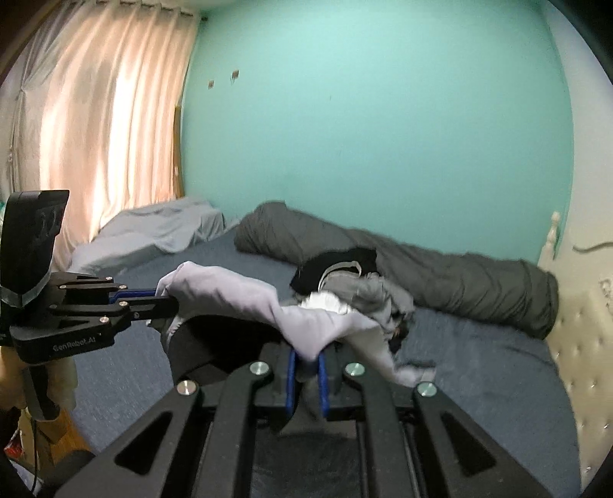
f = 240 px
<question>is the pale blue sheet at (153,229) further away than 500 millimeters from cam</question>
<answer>Yes</answer>
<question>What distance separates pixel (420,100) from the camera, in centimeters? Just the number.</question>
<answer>90.3</answer>
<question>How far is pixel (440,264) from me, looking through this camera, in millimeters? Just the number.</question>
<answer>986</answer>
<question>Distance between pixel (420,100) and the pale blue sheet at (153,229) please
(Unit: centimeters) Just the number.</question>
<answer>167.8</answer>
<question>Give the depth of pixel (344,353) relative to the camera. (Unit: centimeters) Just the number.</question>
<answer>8.8</answer>
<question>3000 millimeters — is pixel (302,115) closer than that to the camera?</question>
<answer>Yes</answer>
